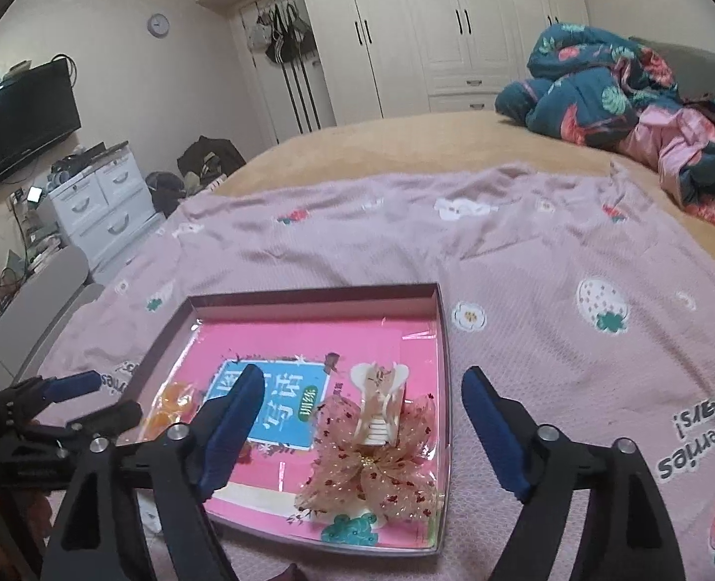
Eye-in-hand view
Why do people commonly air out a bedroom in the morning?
Opening the windows lets in fresh air and helps to remove moisture and stale odours.
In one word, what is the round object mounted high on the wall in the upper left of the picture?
Clock
Which object lies further away from the lens, the bow at (x=370, y=471) or pixel (x=473, y=259)?
pixel (x=473, y=259)
Is pixel (x=249, y=394) or the point at (x=539, y=243) the nearer one?
pixel (x=249, y=394)
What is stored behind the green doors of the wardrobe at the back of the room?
The wardrobe doors are white, not green.
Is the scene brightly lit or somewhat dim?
Somewhat dim indoor lighting.
Distance from camera: which is greater, pixel (x=136, y=283) or pixel (x=249, y=144)?
pixel (x=249, y=144)
